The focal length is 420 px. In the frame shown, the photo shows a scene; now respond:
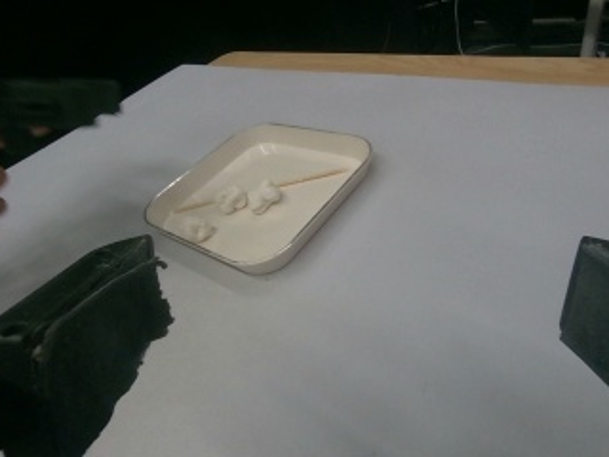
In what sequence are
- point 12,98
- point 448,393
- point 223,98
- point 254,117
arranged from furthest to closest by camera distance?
point 223,98 → point 254,117 → point 12,98 → point 448,393

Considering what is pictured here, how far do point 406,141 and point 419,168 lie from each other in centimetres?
4.1

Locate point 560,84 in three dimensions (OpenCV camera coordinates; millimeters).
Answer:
(220, -123, 346)

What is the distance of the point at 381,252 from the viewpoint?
0.260 m

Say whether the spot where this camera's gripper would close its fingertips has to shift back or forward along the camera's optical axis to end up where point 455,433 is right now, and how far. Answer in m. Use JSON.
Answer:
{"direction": "forward", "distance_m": 0.061}

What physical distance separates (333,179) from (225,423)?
19.3cm

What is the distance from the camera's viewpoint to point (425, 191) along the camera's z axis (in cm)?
29.2

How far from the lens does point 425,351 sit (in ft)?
0.668

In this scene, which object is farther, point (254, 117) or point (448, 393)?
point (254, 117)

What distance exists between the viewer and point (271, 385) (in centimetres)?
21.3

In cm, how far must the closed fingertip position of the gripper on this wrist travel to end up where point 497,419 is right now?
11.8

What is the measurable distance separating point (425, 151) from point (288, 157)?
12.0 centimetres

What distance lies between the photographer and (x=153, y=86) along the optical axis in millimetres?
639

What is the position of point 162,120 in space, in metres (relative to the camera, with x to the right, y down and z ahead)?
(-0.177, -0.135, 0.523)

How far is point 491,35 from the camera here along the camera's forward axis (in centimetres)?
171.5

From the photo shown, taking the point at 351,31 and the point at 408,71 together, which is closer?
the point at 408,71

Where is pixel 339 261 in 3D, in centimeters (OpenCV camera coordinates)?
(2.3, 2.1, 26.4)

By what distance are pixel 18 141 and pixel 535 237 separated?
12.59 inches

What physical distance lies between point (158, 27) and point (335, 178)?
0.995 meters

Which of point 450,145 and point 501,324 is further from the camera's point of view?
point 450,145

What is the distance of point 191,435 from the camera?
205 millimetres

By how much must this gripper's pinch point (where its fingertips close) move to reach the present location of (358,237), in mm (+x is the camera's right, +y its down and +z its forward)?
(24, -1, 164)

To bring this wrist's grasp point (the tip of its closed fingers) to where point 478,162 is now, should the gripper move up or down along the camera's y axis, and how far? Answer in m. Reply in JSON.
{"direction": "up", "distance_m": 0.055}

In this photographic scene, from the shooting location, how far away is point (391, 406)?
18.9cm

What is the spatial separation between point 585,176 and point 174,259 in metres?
0.288

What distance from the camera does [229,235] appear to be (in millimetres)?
312

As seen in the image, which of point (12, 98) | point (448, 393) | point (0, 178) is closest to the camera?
point (448, 393)
